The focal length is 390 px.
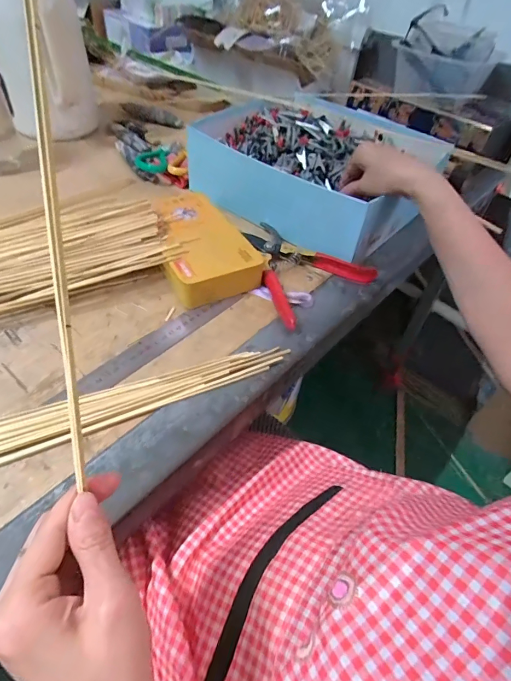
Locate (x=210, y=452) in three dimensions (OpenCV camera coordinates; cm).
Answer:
(-4.0, 10.1, 35.5)

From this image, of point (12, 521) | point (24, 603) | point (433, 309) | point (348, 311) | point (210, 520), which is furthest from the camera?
point (433, 309)

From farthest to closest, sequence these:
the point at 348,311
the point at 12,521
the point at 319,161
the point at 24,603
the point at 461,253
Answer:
the point at 319,161 > the point at 348,311 > the point at 461,253 > the point at 12,521 > the point at 24,603

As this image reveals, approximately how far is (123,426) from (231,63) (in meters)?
0.82

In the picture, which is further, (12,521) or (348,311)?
(348,311)

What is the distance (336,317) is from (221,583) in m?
0.30

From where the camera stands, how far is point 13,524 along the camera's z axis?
290 millimetres

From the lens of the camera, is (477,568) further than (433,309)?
No

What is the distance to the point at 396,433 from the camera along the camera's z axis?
1.21 metres

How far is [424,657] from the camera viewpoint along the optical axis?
0.593 ft

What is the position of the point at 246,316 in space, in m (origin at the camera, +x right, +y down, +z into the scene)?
(-0.010, -0.028, 0.448)

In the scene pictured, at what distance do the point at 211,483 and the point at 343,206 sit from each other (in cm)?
35.4

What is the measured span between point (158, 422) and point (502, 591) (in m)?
0.27

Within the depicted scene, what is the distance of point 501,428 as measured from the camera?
110.6 centimetres

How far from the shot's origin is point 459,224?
421 mm

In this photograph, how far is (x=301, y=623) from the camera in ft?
0.88

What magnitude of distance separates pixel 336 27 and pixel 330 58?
0.184 feet

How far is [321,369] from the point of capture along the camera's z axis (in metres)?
1.20

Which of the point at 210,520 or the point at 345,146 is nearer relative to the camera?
the point at 210,520

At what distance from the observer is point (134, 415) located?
1.162 feet

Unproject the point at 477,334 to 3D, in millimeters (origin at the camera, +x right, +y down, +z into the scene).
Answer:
(232, -6, 410)

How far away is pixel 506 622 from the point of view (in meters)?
0.17

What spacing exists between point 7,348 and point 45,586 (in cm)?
28.6
